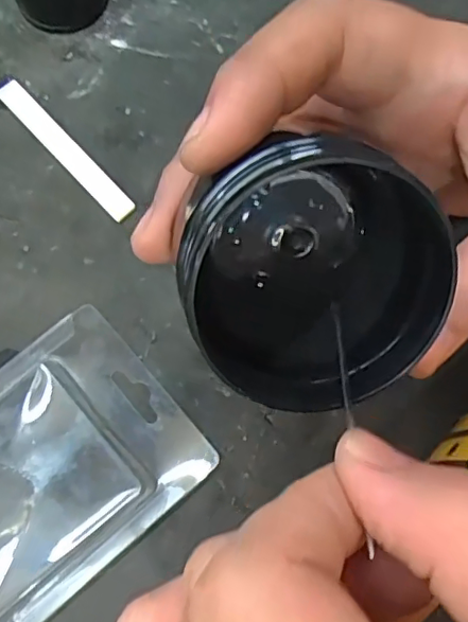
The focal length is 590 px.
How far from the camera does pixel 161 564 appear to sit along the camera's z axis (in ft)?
0.735

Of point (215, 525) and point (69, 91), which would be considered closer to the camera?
point (215, 525)

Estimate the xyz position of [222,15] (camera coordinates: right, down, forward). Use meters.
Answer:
(-0.005, -0.135, 0.277)

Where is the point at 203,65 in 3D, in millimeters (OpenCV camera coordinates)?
(-14, -110, 271)

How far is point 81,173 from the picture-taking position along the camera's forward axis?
256mm

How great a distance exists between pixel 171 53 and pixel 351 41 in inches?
5.68

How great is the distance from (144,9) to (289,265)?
168 millimetres

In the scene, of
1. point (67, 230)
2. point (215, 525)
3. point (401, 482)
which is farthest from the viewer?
point (67, 230)

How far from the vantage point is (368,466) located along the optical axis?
127 millimetres

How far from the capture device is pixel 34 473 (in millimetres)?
217

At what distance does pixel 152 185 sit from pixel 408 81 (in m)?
0.129

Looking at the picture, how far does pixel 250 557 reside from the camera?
103 millimetres

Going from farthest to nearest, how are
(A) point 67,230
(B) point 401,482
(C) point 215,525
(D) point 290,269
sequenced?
(A) point 67,230 → (C) point 215,525 → (D) point 290,269 → (B) point 401,482

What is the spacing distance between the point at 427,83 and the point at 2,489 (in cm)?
19.4

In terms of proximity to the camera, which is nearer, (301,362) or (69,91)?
(301,362)

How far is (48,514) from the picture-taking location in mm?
214

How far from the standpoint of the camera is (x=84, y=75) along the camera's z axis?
0.884ft

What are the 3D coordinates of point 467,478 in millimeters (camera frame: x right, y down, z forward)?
(49, 35, 122)

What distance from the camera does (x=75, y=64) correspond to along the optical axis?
0.889ft

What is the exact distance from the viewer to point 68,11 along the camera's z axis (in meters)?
0.271

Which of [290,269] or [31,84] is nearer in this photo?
[290,269]

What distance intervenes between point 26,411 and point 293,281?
0.369 ft

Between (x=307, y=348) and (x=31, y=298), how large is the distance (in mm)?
125
